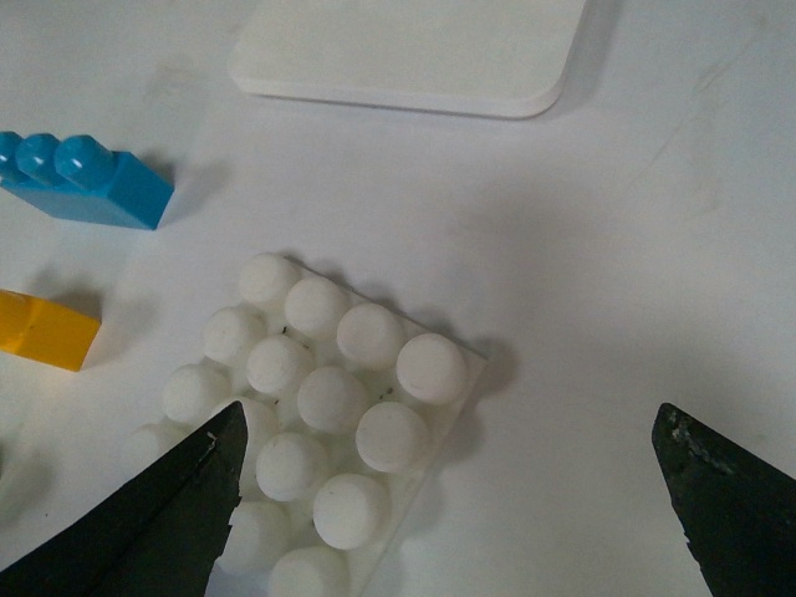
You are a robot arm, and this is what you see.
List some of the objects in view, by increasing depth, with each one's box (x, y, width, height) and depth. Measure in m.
1. white bumpy block: [163, 254, 322, 343], 0.194 m
2. yellow toy block: [0, 290, 101, 81], 0.238 m
3. blue toy block: [0, 132, 174, 98], 0.243 m
4. white plastic board: [229, 0, 357, 118], 0.255 m

